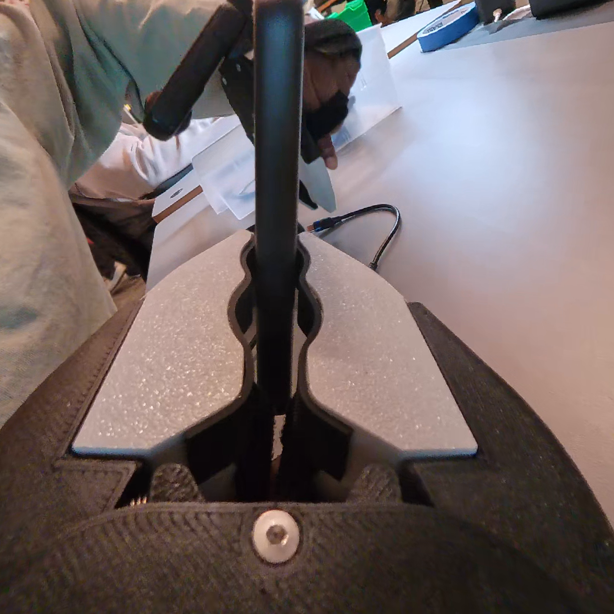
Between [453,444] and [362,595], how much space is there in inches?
1.14

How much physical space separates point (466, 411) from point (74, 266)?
314 mm

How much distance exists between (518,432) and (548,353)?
0.424 ft

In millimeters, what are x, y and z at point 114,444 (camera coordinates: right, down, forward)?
(-32, 22, 65)

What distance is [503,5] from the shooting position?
556 mm

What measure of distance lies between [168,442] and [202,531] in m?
0.017

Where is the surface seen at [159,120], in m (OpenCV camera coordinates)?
(-0.109, -0.137, 0.269)

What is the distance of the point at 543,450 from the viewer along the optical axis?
2.80 inches

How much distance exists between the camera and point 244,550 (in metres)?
0.052

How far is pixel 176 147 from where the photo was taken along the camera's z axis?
1.002 metres

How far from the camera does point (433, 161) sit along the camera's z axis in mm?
362

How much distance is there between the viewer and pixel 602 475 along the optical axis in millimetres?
147

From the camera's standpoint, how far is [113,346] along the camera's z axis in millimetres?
81

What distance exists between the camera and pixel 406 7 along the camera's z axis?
384.4cm

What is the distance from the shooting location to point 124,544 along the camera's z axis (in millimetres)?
51

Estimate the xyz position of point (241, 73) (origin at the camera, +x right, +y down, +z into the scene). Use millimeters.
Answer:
(-53, -183, 288)
